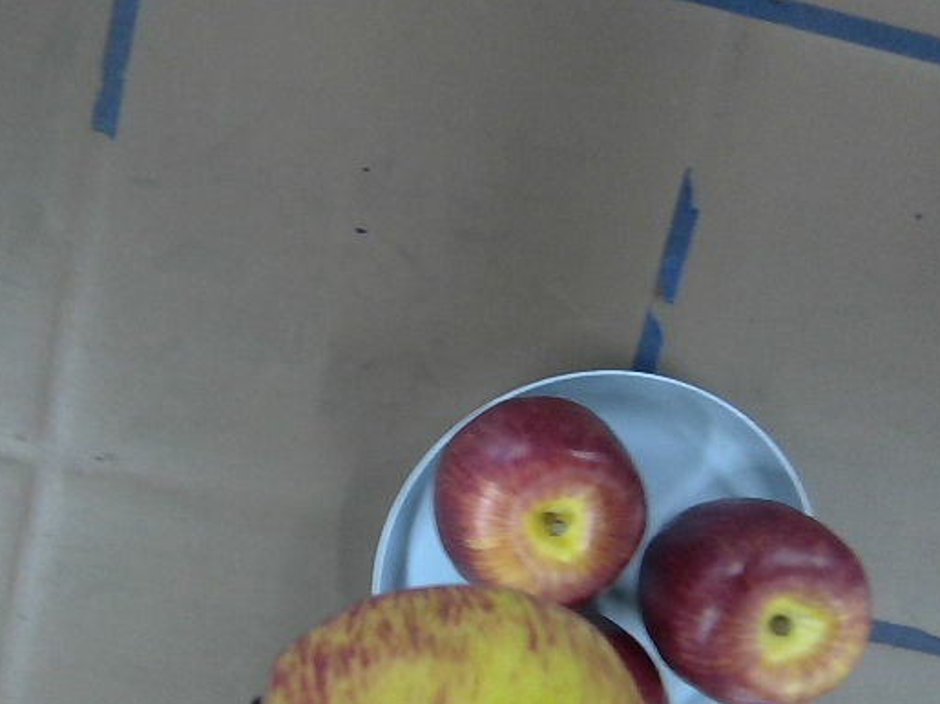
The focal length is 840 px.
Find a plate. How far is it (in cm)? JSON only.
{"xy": [698, 451], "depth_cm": 34.2}
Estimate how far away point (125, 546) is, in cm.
35.6
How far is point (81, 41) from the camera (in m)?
0.326
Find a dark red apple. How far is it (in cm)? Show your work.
Location: (539, 487)
Edges: (436, 470), (645, 522)
Apparent size = √((645 − 436)² + (522 − 470)²) = 215 px
Physical size ≈ 7.5 cm
Distance = focal length × physical size / apparent size = 840 × 7.5 / 215 = 29.3 cm
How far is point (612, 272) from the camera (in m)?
0.340
